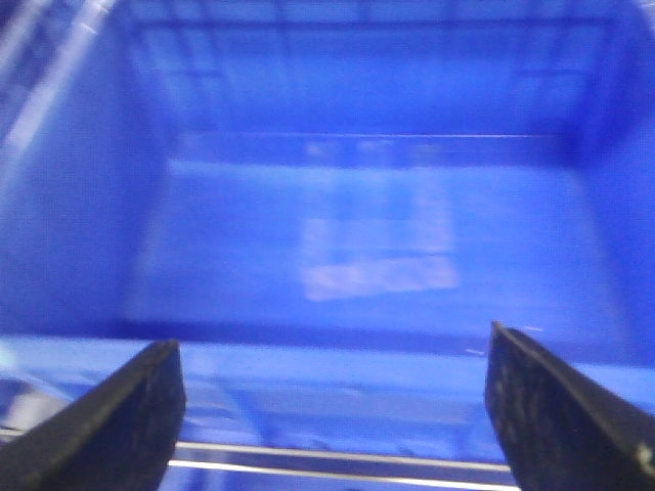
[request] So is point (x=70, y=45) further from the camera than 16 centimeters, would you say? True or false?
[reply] True.
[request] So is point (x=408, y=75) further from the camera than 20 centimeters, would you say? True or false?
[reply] True.
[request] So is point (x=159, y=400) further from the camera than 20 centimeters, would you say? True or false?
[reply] False.
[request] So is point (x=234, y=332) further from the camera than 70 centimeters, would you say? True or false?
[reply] False.
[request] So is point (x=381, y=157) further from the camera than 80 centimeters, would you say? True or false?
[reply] False.
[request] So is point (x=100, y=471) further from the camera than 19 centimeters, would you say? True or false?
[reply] False.
